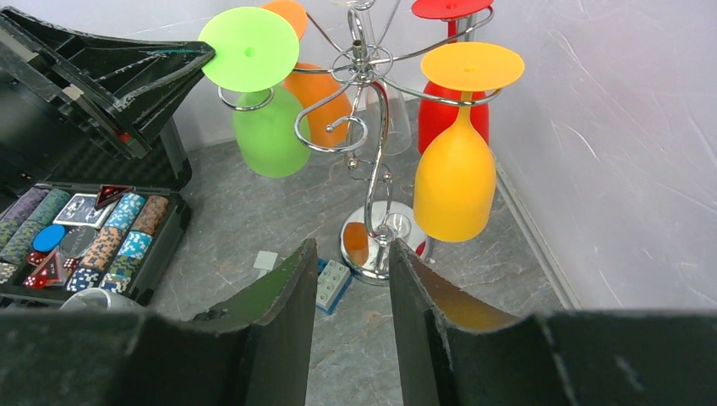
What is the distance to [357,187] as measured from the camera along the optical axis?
657 mm

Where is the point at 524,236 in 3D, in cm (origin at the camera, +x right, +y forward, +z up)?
(25.9, 56.3, -5.0)

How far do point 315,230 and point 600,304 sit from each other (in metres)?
0.418

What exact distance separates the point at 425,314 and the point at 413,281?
0.076ft

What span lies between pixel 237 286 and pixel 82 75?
40.7 centimetres

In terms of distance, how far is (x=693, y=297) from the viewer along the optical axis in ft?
1.116

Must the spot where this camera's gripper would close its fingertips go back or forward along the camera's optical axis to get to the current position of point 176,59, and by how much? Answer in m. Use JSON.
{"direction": "forward", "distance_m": 0.105}

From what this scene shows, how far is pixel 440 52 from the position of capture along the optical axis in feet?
0.963

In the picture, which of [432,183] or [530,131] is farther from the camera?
[530,131]

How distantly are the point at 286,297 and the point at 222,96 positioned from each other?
282 mm

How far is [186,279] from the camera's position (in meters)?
0.588

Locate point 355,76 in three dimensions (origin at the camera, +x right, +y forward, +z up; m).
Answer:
(-0.001, 0.323, 0.113)

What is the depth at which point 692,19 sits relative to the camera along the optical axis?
29.2 centimetres

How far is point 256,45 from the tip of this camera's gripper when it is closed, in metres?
0.197

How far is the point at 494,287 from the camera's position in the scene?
0.521 meters

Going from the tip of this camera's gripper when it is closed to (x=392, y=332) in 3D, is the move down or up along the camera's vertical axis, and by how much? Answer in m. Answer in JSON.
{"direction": "down", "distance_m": 0.160}

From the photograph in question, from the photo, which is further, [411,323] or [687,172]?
[687,172]

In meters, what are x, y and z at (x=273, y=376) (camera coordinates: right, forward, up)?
(-0.016, 0.069, -0.033)

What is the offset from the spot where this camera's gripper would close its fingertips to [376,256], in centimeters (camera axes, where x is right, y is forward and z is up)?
(3.2, 40.2, -6.2)

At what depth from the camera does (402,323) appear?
103 mm

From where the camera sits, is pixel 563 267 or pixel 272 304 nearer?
pixel 272 304

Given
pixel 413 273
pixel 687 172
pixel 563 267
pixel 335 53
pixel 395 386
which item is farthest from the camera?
pixel 335 53

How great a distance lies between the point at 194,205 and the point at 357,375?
42.8cm

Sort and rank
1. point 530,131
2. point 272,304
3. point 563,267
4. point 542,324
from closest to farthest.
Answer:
point 542,324 < point 272,304 < point 563,267 < point 530,131

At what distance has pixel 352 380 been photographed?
47.2 centimetres

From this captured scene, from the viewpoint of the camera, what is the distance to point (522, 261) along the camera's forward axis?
53.9cm

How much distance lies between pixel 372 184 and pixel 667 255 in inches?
12.23
